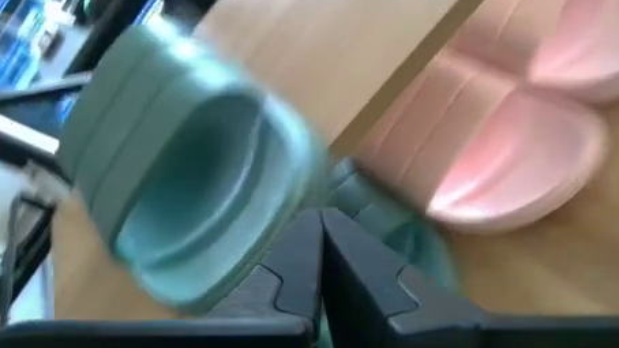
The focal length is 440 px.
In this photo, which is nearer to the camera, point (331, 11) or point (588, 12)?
point (331, 11)

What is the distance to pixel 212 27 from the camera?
0.305 meters

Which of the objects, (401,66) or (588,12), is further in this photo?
(588,12)

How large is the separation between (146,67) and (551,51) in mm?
233

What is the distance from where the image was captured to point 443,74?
286 millimetres

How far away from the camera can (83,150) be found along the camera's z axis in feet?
0.613

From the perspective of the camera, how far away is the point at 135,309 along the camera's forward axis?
0.219 metres

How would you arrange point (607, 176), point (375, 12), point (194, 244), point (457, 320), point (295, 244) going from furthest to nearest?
point (607, 176) → point (375, 12) → point (194, 244) → point (295, 244) → point (457, 320)

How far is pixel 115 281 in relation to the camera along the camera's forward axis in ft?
0.800

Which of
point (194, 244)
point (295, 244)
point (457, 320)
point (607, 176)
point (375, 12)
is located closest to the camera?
point (457, 320)

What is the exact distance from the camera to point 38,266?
2.311ft

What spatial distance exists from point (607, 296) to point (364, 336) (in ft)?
0.715

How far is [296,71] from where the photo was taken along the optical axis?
0.725 ft

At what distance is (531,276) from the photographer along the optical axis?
259 millimetres

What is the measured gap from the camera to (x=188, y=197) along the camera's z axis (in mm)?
177

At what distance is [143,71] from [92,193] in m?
0.055

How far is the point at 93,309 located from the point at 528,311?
24.1cm

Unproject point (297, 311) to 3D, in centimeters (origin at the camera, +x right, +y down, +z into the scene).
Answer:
(-0.2, 1.9, 6.2)

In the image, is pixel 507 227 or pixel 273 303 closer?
pixel 273 303

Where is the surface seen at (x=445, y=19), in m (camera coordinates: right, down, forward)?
(0.053, -0.061, 0.177)

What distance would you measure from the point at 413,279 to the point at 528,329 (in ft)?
0.115

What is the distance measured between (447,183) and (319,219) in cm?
20.0

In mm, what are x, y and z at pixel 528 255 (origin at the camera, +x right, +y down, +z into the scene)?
(124, 46, 264)
